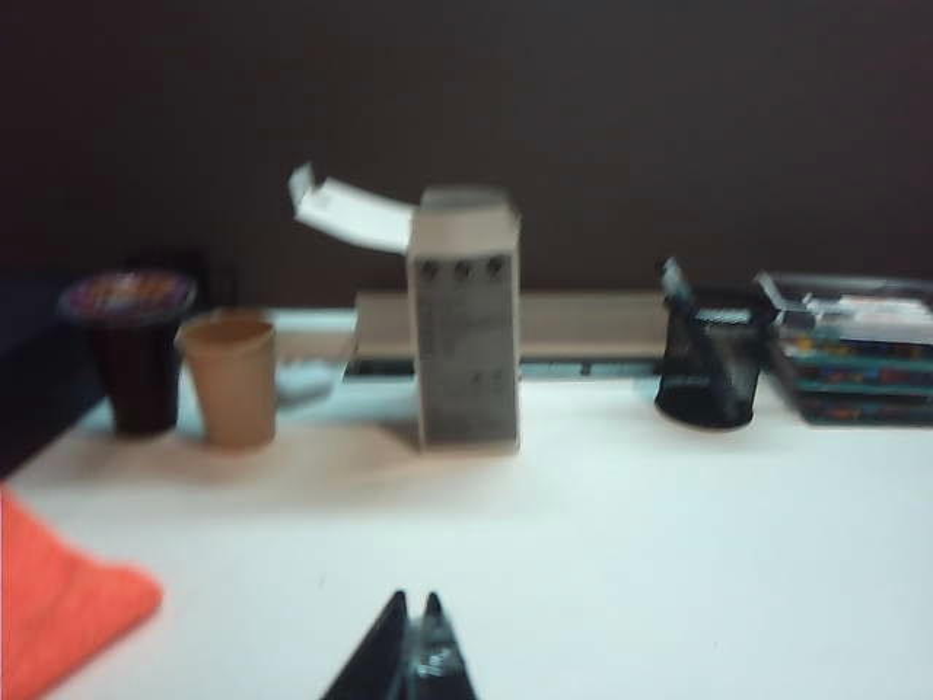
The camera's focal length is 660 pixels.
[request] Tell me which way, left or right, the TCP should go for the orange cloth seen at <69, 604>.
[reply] left
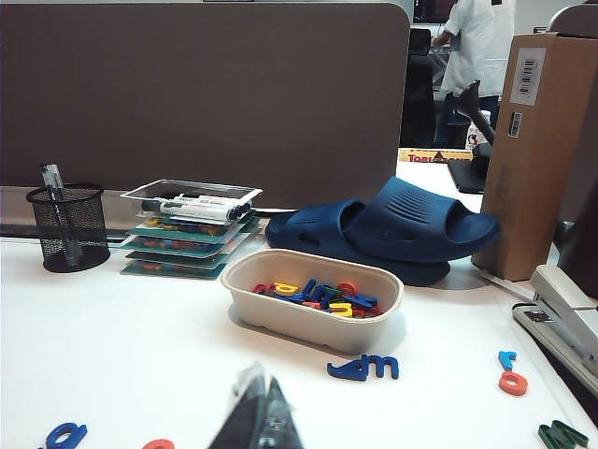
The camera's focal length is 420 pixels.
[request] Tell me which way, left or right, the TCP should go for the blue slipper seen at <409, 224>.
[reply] right
